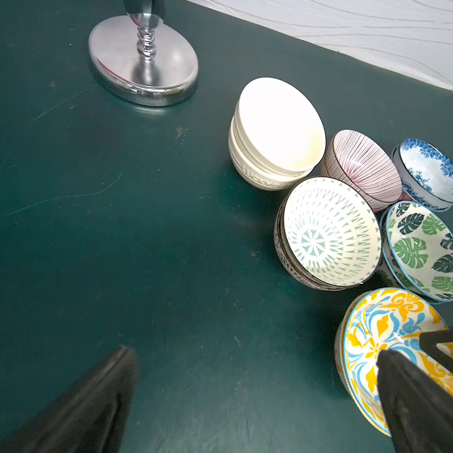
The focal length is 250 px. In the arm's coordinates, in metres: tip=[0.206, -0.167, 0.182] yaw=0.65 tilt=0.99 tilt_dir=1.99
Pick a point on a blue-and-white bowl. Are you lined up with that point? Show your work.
Blue-and-white bowl: at (432, 180)
Going straight down, the gripper lands at: (198, 362)
Offset right in the image ≈ 0.338 m
Offset up in the image ≈ 0.240 m
Image right, in the arm's axes = (cos(yaw), sin(yaw)) = (cos(0.65), sin(0.65)) = (0.796, 0.605)
Image up, in the arm's axes = (-sin(yaw), cos(yaw)) = (-0.605, 0.796)
Move = offset right × image right + offset up × image up = 0.338 × (0.796, 0.605) + 0.240 × (-0.605, 0.796) = (0.124, 0.396) m
Target = tip + move = (0.206, -0.167) + (0.124, 0.396) = (0.330, 0.229) m
Length of the move = √(0.124² + 0.396²) = 0.415 m
Lined up (within 0.02 m)? 0.415 ≥ 0.02, so no
